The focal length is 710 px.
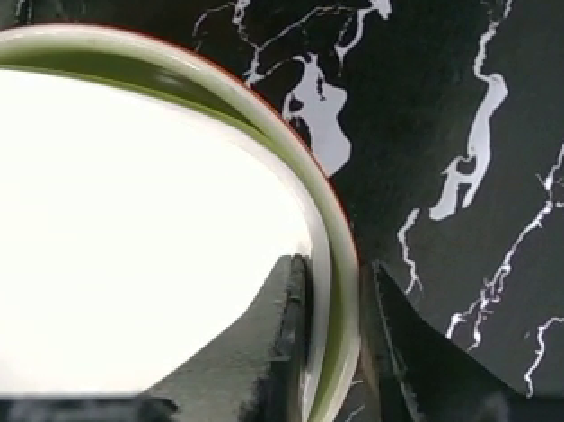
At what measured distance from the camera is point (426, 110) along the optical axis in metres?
0.224

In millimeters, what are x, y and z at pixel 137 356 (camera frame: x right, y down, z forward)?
(-35, 36, 180)

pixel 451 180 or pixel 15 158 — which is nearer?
pixel 15 158

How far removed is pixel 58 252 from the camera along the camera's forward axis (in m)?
0.170

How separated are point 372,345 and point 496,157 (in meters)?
0.146

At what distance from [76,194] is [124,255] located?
0.74 inches

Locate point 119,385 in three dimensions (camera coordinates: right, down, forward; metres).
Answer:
(-0.040, 0.043, 0.181)

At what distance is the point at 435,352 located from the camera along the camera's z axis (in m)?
0.093

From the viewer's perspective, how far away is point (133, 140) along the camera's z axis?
148mm

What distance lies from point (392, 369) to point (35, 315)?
0.375 feet

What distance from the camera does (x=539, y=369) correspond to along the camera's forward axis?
0.259m

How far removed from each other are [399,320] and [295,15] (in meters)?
0.132

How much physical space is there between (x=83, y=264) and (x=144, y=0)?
0.085 m

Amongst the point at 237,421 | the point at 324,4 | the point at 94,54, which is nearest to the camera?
the point at 237,421

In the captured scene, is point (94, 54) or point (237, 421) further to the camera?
point (94, 54)

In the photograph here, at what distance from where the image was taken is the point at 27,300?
17.5 centimetres

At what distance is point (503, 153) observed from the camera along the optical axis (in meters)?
0.230

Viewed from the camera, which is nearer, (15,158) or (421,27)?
(15,158)

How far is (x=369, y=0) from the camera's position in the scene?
0.212 meters

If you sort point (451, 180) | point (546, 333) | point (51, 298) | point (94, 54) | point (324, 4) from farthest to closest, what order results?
point (546, 333) > point (451, 180) > point (324, 4) > point (51, 298) > point (94, 54)

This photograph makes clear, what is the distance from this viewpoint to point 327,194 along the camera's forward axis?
0.146 meters

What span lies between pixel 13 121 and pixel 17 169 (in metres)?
0.014

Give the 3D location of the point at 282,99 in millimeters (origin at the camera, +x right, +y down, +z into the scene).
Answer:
(1, -35, 221)
